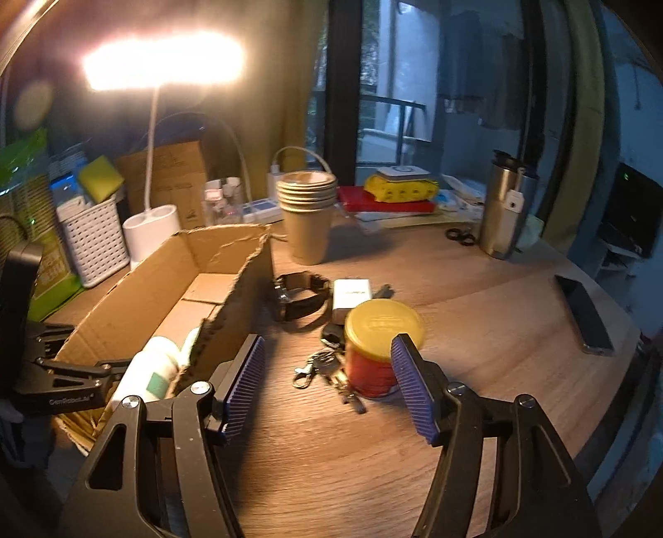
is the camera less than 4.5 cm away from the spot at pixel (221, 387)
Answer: No.
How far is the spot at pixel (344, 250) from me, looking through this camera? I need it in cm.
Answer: 37.4 cm.
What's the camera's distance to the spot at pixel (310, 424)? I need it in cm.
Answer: 16.4 cm.
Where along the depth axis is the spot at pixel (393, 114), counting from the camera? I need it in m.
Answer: 2.011 m.
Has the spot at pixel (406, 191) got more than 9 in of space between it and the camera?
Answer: Yes.
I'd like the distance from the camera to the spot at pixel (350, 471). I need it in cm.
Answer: 13.3 cm.
